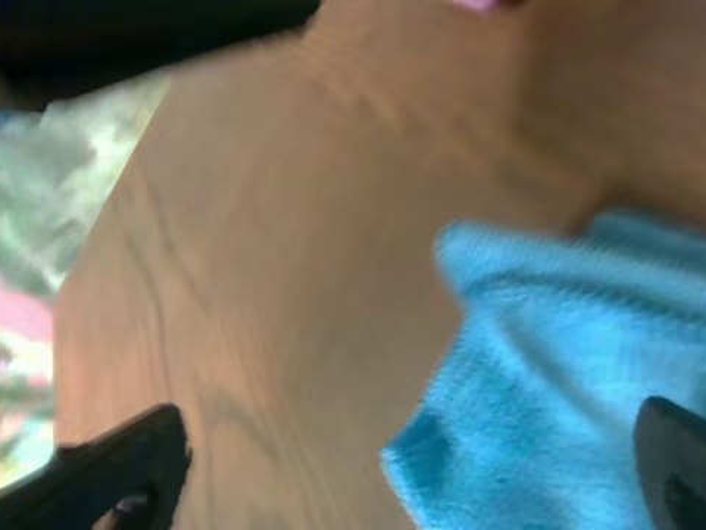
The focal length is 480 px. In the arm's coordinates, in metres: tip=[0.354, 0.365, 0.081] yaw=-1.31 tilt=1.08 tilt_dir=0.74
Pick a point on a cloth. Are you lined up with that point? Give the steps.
Cloth: pixel (636, 311)
Spot straight below the gripper: (536, 457)
Offset right in the picture ≈ 0.035 m
Offset up in the picture ≈ 0.034 m
Picture right, in the arm's axes = (cos(yaw), sin(yaw)) = (cos(-1.31), sin(-1.31)) = (0.258, -0.966)
Picture up, in the arm's axes = (-sin(yaw), cos(yaw)) = (0.966, 0.258)
Move = offset right * picture right + offset up * picture up = 0.035 * (0.258, -0.966) + 0.034 * (0.966, 0.258) = (0.042, -0.025) m
New position = tip + move = (0.354, 0.365) + (0.042, -0.025) = (0.396, 0.340) m
Length of the move = sqrt(0.042^2 + (-0.025)^2) = 0.049 m
Lined up (within 0.02 m)? 0.049 >= 0.02, so no
